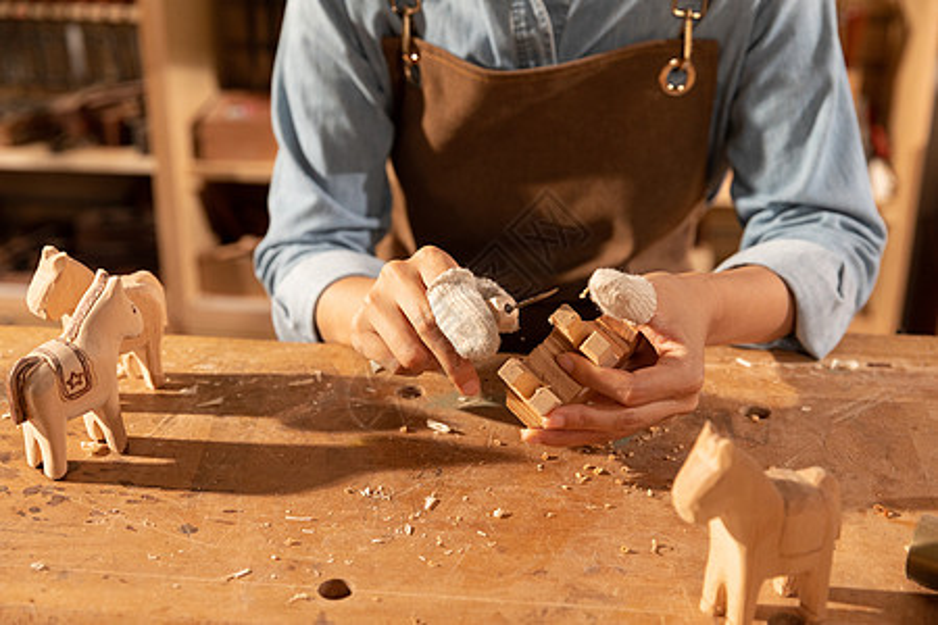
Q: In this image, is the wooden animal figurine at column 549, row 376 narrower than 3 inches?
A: yes
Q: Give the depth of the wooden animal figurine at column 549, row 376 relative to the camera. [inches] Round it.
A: roughly 36 inches
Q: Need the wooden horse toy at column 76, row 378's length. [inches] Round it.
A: roughly 5 inches
